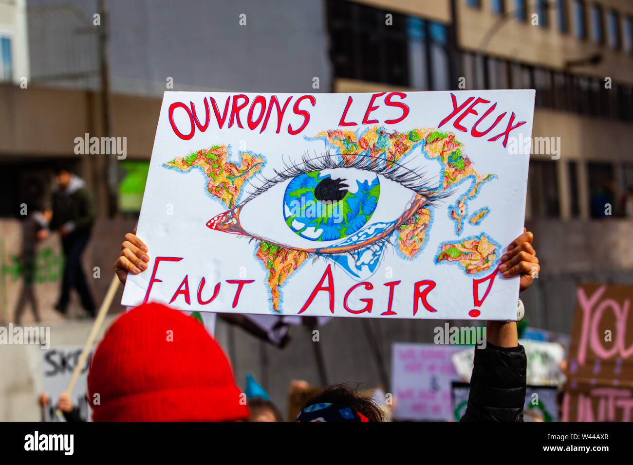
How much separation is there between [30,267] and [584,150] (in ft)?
102

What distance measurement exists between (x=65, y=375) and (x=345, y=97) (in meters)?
3.93

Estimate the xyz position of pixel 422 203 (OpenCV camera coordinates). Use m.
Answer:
(0.32, -0.09, 2.29)

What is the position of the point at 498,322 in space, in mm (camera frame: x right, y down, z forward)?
(495, 244, 2082)

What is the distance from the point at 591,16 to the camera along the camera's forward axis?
36562 millimetres

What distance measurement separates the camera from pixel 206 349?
167cm

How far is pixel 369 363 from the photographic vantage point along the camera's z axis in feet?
34.1

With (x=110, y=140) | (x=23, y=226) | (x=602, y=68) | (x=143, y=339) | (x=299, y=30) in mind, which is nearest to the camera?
(x=143, y=339)

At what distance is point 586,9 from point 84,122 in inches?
1054

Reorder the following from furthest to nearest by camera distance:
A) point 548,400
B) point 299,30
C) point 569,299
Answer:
1. point 299,30
2. point 569,299
3. point 548,400

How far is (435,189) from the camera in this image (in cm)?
230

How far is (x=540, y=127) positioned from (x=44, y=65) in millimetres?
21603

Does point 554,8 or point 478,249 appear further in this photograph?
point 554,8

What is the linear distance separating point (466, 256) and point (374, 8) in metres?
23.5

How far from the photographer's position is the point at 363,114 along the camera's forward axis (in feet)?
7.93

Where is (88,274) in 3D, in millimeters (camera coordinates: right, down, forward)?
(-2758, 509, 9281)

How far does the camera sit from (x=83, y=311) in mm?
9070

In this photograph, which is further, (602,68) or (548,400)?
(602,68)

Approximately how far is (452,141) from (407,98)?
208 mm

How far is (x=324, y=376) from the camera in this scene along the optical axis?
9781 mm

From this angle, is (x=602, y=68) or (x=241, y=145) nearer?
(x=241, y=145)

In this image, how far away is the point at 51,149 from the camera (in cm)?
1797

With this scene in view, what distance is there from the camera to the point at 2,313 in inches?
331
